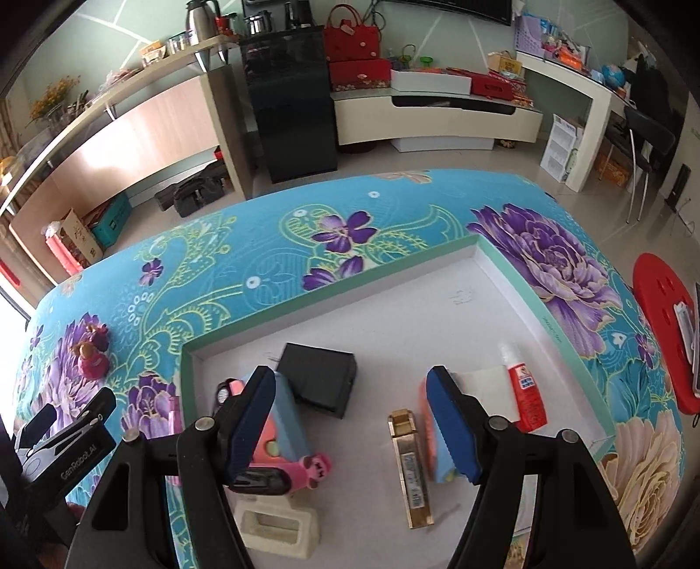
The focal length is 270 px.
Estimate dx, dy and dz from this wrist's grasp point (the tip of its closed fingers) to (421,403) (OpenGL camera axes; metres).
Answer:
(0.050, -0.036, -0.046)

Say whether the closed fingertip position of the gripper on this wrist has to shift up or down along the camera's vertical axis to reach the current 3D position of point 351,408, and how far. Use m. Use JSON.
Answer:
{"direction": "down", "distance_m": 0.041}

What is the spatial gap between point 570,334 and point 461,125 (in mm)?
1366

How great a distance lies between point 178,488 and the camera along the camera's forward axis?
14.8 cm

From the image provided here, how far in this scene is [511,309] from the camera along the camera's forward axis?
0.708 ft

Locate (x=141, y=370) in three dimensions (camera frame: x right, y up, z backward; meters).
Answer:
(-0.213, -0.072, -0.209)

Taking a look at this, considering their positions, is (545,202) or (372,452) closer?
(372,452)

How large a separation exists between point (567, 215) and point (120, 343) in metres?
0.632

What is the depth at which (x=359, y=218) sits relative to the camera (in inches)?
11.39

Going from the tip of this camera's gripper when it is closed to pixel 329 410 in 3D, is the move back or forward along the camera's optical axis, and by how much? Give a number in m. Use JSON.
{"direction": "forward", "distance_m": 0.028}

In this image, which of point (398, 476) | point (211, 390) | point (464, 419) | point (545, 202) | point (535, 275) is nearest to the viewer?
point (464, 419)

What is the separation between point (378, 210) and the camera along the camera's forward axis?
11.62 inches

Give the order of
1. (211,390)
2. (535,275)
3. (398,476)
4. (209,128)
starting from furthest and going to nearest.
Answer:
(209,128)
(535,275)
(211,390)
(398,476)

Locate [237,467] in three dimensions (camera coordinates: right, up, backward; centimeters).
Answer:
(-3.3, -4.9, -6.3)

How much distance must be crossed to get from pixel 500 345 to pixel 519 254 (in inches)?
4.60

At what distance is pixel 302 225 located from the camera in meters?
0.290

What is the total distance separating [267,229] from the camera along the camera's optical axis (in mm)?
291

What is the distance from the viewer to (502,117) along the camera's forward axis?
41.81 inches

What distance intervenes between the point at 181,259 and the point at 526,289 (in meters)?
0.369

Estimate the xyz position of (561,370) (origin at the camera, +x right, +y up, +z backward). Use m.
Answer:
(0.183, -0.060, -0.171)

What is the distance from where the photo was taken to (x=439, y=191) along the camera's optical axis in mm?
308

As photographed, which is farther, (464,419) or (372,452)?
(372,452)

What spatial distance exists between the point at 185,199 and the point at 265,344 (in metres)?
1.106

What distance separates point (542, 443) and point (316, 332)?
183mm

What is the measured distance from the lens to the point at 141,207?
4.013 ft

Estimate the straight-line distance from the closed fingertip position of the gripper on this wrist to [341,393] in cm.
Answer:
3.9
